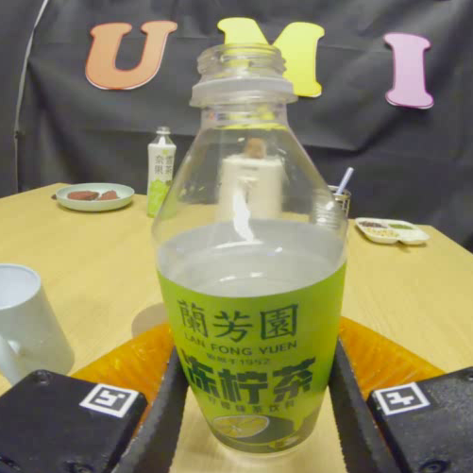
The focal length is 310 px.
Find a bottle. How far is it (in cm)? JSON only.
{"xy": [249, 261], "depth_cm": 7.9}
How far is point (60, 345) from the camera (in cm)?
16.1
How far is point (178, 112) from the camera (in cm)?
84.8
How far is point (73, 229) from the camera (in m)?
0.494
